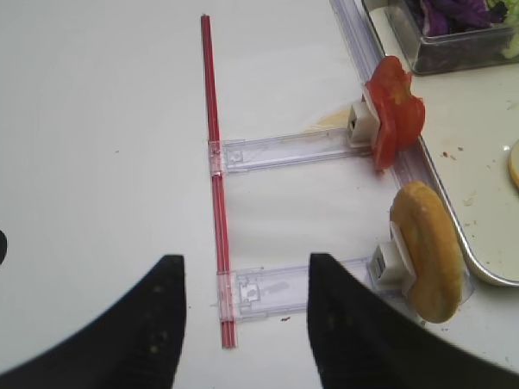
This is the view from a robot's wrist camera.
Operator: Left or right of the gripper: the tomato slices located at (395,118)? Tell me briefly.
Robot: Should be right.
Operator: The tomato slices located at (395,118) — depth? (in millimeters) Roughly is fine. Answer in a sentence.
Robot: It's 360 mm away.
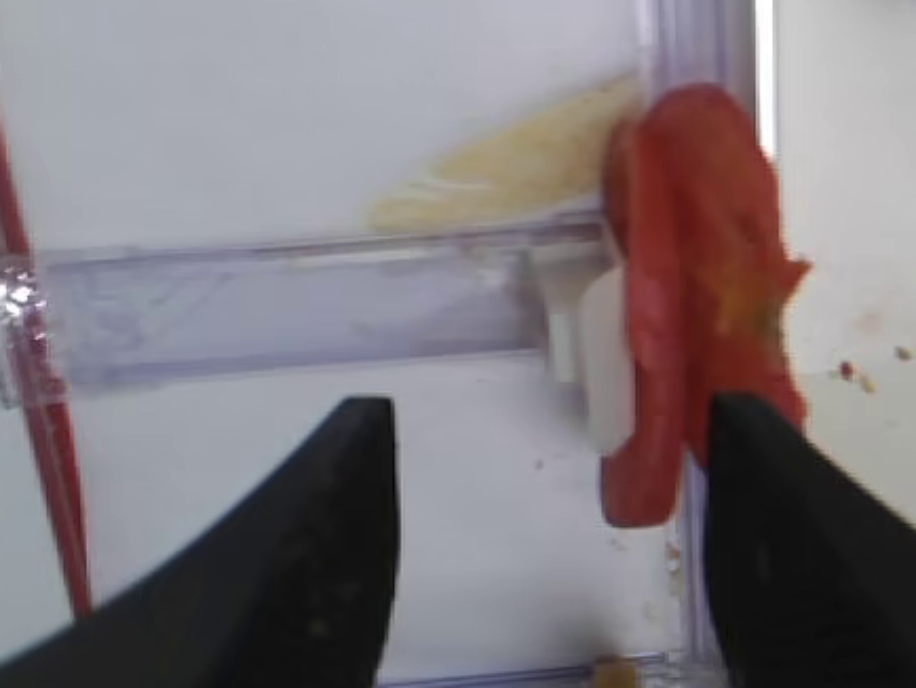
Operator: Left or right of the gripper: the tomato slices located at (699,290)? Tell me briefly.
Robot: Should be right.
Operator: The tomato slices located at (699,290) — depth? (in millimeters) Roughly is fine. Answer in a sentence.
Robot: It's 223 mm away.
